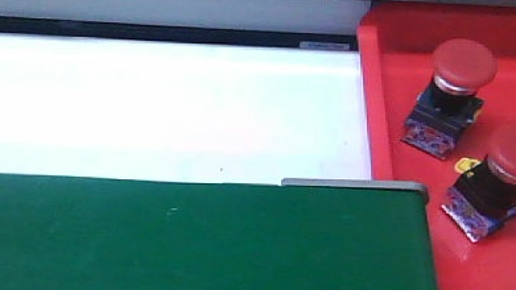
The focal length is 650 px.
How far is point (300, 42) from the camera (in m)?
0.50
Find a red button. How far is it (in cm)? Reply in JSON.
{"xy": [463, 62], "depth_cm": 38.5}
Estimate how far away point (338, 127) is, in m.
0.46
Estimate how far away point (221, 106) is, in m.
0.46
